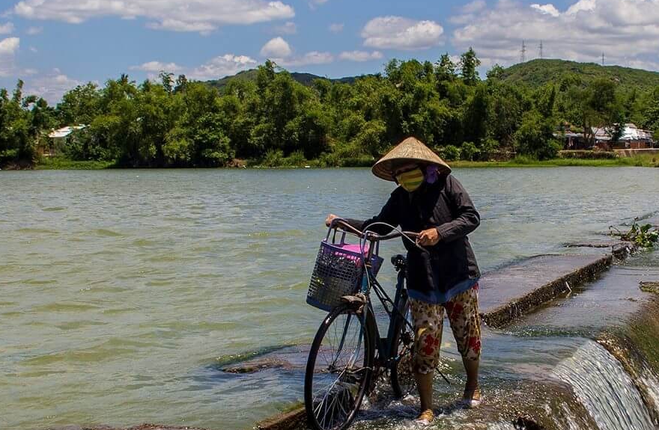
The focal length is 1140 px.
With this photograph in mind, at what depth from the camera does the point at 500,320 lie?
11.4 m

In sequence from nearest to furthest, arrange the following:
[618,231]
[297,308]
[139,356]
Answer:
[139,356] → [297,308] → [618,231]

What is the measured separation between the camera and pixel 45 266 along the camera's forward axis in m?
24.4

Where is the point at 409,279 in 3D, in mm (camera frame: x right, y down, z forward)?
(511, 412, 7280)

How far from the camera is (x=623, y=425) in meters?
8.57

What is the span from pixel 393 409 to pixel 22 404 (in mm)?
4549

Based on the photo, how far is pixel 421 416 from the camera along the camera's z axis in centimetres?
733

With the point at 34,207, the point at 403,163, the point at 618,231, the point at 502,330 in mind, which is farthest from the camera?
the point at 34,207

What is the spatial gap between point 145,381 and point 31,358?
8.61 feet

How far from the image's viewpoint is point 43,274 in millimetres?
22876

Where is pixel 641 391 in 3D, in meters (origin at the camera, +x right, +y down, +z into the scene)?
(2.58, 1.47, 9.22)

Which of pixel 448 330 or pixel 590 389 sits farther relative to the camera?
pixel 448 330

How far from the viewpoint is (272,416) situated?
7565mm

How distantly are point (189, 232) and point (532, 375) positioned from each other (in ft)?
88.9

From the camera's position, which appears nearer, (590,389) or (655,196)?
(590,389)

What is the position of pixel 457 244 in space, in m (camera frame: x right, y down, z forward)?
(0.80, 0.18, 7.10)

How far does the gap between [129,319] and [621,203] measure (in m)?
39.5

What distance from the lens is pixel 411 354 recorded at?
7464 millimetres

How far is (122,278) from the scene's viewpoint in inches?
868

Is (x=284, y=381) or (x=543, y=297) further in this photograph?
(x=543, y=297)

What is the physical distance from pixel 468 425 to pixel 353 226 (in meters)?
1.42

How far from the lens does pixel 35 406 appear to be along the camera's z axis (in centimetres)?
1083

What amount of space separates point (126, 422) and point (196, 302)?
359 inches
